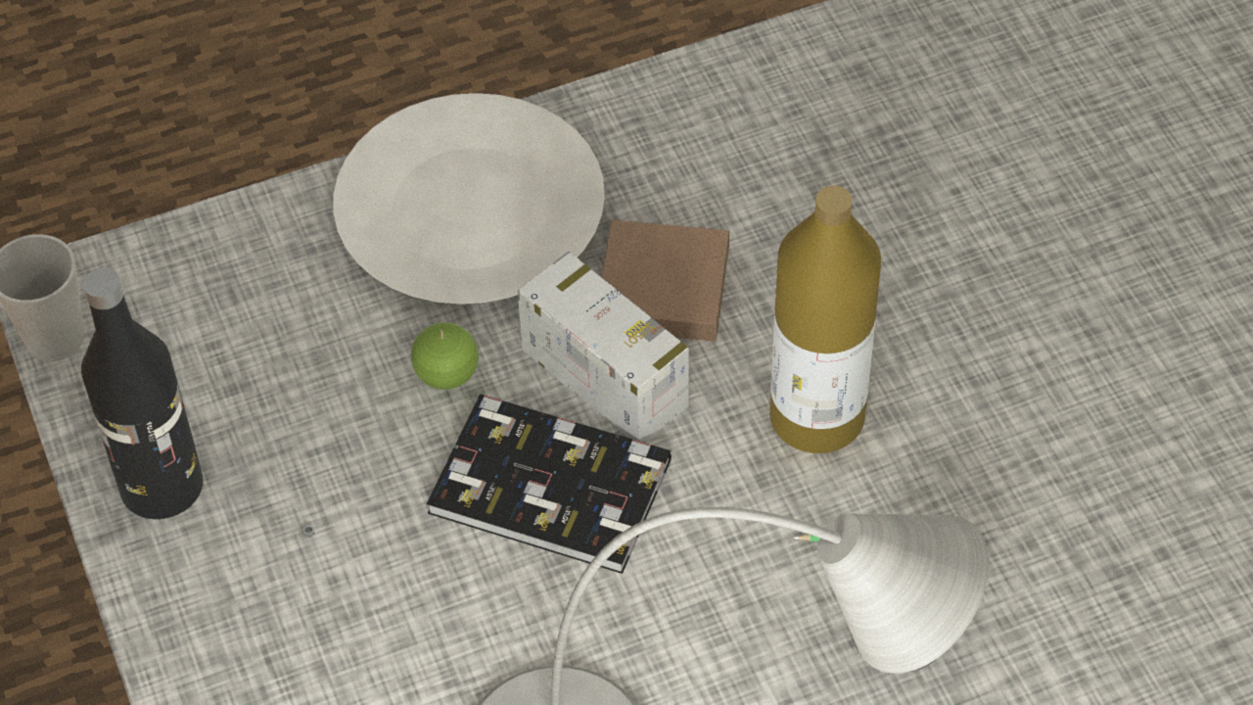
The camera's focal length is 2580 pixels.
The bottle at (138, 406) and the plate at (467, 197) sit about 1.6 ft from each other.
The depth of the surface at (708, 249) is 8.1 ft.
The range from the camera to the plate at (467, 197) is 8.3 ft.
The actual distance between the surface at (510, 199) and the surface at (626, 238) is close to 0.4 ft.
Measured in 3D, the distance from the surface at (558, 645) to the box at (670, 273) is 1.7 ft.
